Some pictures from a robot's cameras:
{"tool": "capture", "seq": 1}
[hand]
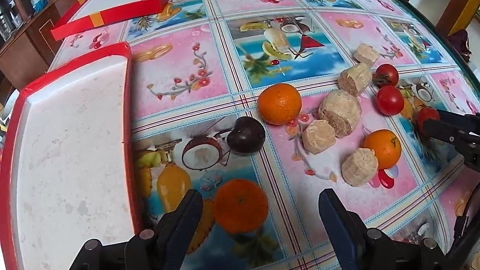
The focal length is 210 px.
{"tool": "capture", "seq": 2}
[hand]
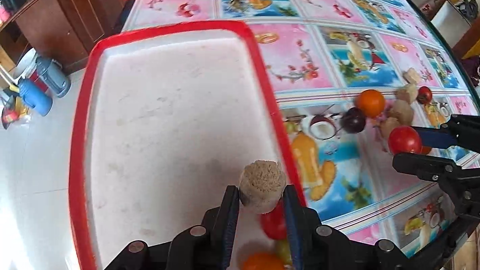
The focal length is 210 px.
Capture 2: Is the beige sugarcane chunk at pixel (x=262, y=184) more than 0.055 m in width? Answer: no
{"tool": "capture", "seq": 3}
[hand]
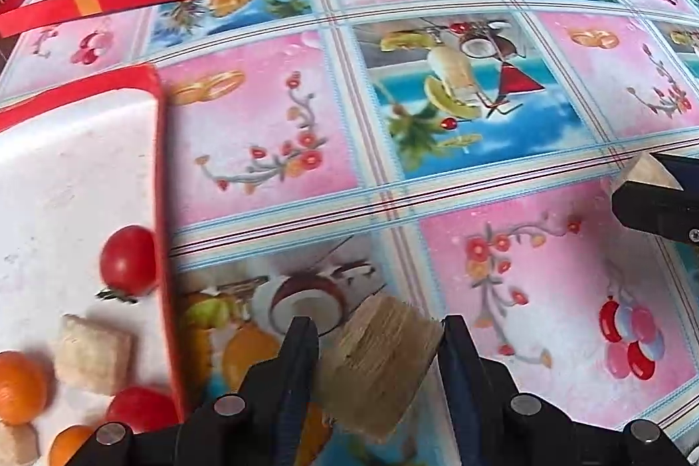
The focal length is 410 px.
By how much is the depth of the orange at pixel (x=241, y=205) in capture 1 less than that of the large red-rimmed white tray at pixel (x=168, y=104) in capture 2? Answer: 0.082 m
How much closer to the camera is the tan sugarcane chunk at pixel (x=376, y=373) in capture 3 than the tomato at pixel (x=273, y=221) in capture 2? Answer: 0.059 m
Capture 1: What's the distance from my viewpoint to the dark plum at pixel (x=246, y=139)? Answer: approx. 0.149 m
